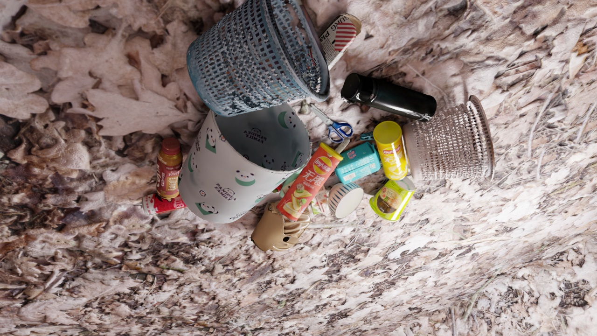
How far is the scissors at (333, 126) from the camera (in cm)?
106.1
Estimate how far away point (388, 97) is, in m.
0.986
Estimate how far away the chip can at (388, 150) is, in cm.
116.8
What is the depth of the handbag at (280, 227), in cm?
131.3
